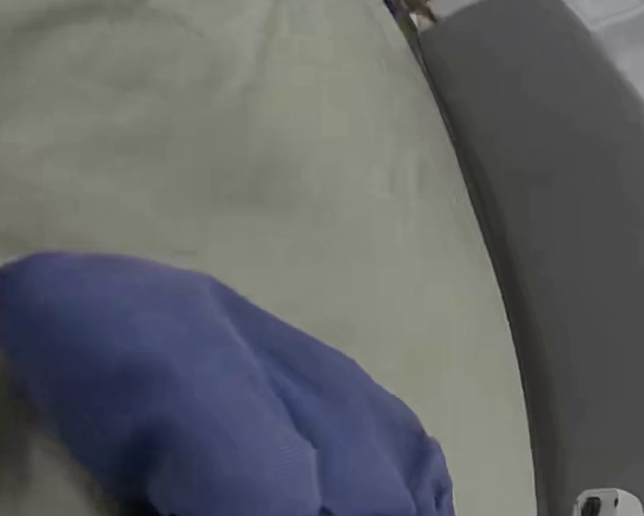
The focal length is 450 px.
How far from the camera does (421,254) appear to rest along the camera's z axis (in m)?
0.525

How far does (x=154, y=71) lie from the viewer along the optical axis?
0.711ft

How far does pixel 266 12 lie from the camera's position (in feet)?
1.287

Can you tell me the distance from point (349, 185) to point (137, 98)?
0.228 metres

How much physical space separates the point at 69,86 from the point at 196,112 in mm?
82

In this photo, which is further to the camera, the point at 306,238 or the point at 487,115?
the point at 487,115

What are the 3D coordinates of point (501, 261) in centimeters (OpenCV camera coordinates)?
(39.0, 0.3, 94.7)

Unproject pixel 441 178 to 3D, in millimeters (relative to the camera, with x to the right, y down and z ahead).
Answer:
(222, -147, 821)

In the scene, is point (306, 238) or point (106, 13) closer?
point (106, 13)

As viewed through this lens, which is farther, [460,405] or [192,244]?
[460,405]

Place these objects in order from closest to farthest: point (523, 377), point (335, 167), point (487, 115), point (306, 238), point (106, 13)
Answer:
1. point (106, 13)
2. point (306, 238)
3. point (335, 167)
4. point (523, 377)
5. point (487, 115)

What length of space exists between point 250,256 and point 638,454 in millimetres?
818

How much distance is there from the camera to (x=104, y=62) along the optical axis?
0.187 m

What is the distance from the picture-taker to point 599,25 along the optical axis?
237.03 inches

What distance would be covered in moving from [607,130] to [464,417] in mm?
812

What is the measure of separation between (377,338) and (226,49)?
234 millimetres

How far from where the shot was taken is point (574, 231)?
0.876m

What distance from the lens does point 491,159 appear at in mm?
1050

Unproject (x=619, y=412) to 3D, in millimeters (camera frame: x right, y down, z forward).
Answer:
(559, 264, 700)

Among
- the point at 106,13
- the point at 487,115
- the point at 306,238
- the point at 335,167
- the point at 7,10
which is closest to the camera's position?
the point at 7,10

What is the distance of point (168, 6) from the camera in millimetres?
251

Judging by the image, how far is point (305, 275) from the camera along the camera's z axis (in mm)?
275

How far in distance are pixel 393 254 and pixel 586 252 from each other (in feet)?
2.063
